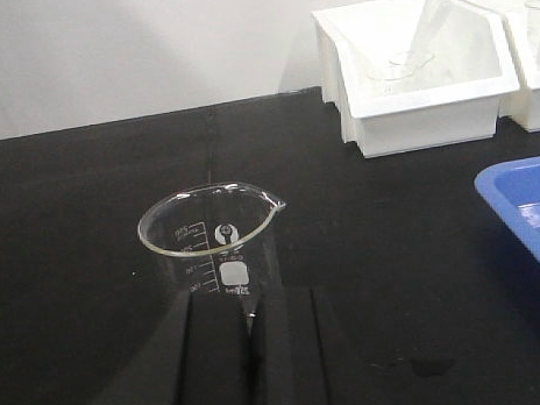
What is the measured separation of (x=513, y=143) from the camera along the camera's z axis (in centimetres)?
55.5

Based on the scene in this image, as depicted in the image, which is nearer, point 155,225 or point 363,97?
point 155,225

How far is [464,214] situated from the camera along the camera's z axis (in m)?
0.457

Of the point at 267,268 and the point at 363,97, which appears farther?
the point at 363,97

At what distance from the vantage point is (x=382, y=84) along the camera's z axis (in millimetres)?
689

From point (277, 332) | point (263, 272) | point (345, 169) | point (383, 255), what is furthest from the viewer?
point (345, 169)

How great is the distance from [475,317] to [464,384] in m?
0.055

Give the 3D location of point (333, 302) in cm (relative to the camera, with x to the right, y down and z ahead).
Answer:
(4.2, 6.6, 38.7)

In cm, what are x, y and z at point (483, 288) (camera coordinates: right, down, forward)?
(13.8, 5.5, 37.9)

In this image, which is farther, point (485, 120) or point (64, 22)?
point (64, 22)

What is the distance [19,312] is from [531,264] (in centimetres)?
36.5

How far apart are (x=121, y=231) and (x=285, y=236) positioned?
155 millimetres

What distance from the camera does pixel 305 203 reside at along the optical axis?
0.511m

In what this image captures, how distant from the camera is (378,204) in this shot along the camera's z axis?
0.491m

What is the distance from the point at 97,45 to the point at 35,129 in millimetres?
154

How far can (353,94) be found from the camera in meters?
0.530

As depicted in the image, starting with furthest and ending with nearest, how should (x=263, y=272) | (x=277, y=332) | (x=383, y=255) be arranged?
(x=383, y=255), (x=263, y=272), (x=277, y=332)

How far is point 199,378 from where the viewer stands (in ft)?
0.286

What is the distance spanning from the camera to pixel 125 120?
2.605 feet

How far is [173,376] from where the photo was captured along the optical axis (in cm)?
8.4

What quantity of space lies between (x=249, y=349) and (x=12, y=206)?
1.853 ft

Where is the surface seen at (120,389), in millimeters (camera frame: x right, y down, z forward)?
(-21, 26, 81)

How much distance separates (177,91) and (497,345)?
578mm
